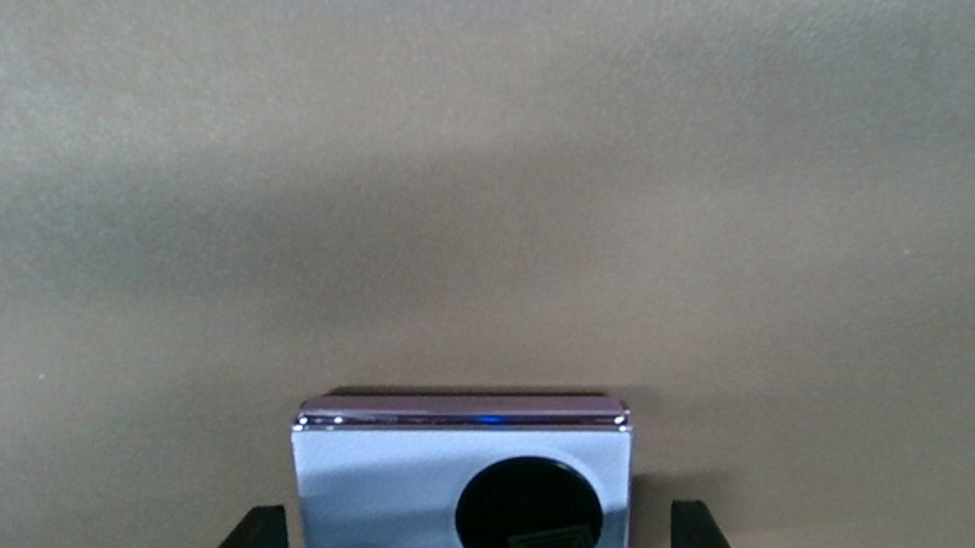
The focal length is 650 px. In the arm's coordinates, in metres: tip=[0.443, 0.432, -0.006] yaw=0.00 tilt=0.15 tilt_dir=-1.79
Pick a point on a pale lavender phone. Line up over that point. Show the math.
Pale lavender phone: at (459, 543)
Spot straight below the gripper: (480, 515)
Error right in the picture ~ -0.002 m
Error up in the picture ~ 0.009 m, after correcting for the viewing angle (in raw pixels, the point is below the landing spot)
Picture right, in the arm's axes = (cos(yaw), sin(yaw)) = (cos(0.00), sin(0.00)) = (1.000, 0.000)
Picture up, in the arm's axes = (-sin(yaw), cos(yaw)) = (0.000, 1.000)
Move = error right * picture right + error up * picture up = -0.002 * (1.000, 0.000) + 0.009 * (0.000, 1.000) = (-0.002, 0.009) m
Goal = tip + move = (0.443, 0.432) + (-0.002, 0.009) = (0.441, 0.441) m
Distance to move = sqrt((-0.002)**2 + 0.009**2) = 0.009 m
Already lined up (within 0.02 m)? 0.009 < 0.02, so yes
